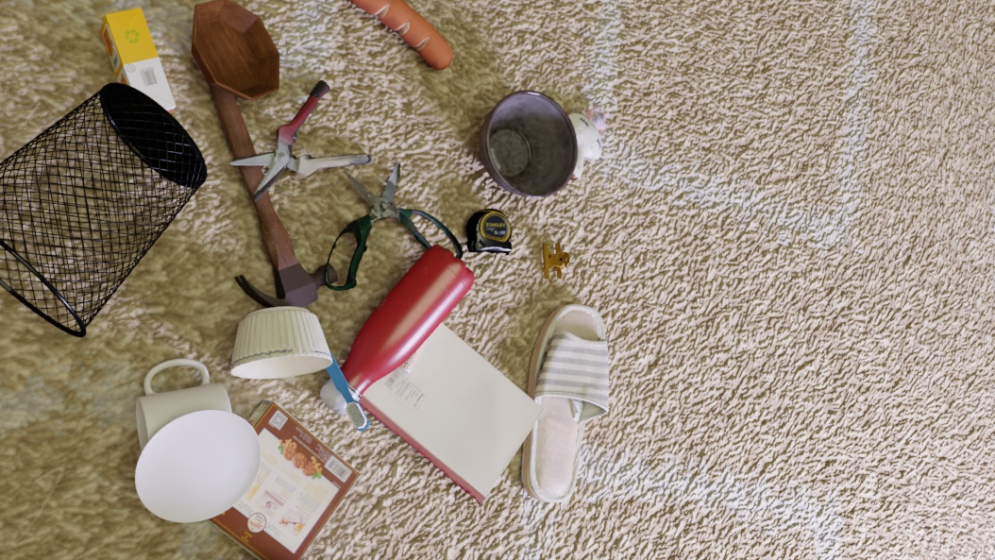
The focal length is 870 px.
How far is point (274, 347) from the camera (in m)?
0.96
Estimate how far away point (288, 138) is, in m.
1.05
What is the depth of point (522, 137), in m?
1.14
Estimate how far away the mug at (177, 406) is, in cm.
95.7
